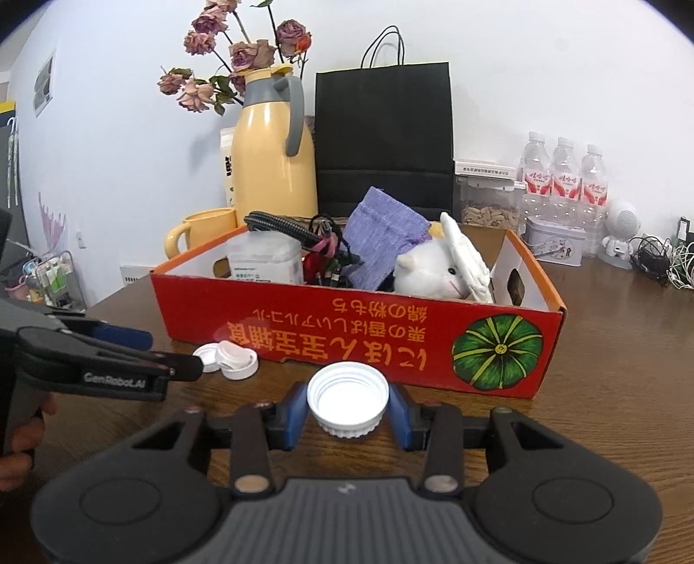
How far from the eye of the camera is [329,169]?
560 millimetres

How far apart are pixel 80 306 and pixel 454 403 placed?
195.8 centimetres

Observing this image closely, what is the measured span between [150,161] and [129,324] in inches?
31.92

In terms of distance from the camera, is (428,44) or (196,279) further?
(428,44)

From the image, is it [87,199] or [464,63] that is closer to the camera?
[464,63]

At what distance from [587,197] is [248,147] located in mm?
605

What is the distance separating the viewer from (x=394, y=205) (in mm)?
292

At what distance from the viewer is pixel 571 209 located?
0.477m

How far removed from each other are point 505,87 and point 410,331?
0.587 m

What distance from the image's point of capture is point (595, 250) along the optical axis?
49.4cm

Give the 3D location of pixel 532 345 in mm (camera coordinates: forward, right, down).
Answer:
(176, 114, 20)

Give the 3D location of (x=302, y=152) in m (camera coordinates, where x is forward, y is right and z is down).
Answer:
(0.450, -0.071, -0.248)

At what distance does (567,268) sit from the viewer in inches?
17.41

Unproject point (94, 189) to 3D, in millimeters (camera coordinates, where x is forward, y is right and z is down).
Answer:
(973, -1077, -527)

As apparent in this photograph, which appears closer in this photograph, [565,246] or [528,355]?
[528,355]

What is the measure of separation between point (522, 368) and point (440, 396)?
59mm

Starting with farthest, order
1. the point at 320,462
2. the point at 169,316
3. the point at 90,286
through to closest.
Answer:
the point at 90,286
the point at 169,316
the point at 320,462

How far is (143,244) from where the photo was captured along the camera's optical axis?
3.239 feet

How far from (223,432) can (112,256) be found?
1433 millimetres

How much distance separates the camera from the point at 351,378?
0.485ft

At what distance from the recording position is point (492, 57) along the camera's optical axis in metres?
0.435

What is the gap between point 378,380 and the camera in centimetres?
14.6

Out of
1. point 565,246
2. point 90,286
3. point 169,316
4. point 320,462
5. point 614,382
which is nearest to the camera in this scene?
point 320,462
